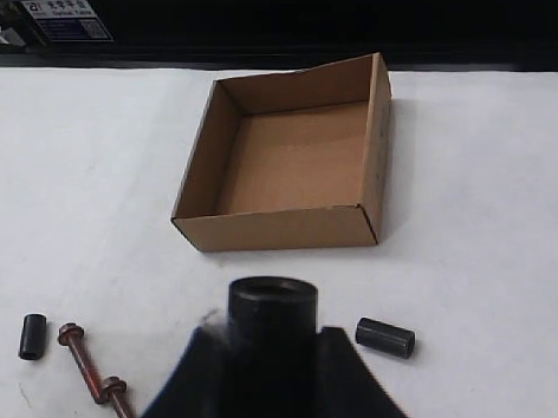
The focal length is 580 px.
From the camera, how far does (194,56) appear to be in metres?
0.63

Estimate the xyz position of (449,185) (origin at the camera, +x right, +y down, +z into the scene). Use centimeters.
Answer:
(12.3, -1.7, 41.6)

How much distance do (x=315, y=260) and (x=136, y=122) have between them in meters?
0.27

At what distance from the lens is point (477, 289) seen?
366 millimetres

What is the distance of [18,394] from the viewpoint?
1.471 ft

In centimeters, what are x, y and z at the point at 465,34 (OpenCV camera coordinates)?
(16.3, -15.3, 50.6)

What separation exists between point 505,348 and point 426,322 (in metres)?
0.05

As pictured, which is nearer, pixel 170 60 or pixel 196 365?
pixel 196 365

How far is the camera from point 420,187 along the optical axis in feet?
1.39

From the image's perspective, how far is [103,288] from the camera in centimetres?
47.9

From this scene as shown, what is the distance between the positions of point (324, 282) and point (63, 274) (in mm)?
242

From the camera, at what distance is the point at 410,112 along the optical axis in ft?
1.54

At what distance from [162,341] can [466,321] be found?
21.7 cm

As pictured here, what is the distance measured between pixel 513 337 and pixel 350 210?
12.2 centimetres

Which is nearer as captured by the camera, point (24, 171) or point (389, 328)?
point (389, 328)

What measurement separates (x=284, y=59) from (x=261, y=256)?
0.23 metres

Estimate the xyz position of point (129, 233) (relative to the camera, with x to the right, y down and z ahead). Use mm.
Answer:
(-132, 21, 505)

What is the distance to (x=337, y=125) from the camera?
486 millimetres

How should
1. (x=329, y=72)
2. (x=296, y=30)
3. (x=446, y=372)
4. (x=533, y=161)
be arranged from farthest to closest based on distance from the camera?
1. (x=296, y=30)
2. (x=329, y=72)
3. (x=533, y=161)
4. (x=446, y=372)

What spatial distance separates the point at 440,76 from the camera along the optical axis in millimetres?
479

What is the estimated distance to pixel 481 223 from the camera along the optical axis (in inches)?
15.35

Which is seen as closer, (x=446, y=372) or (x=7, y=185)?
(x=446, y=372)

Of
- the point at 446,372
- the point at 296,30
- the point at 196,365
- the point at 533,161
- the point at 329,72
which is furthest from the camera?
the point at 296,30
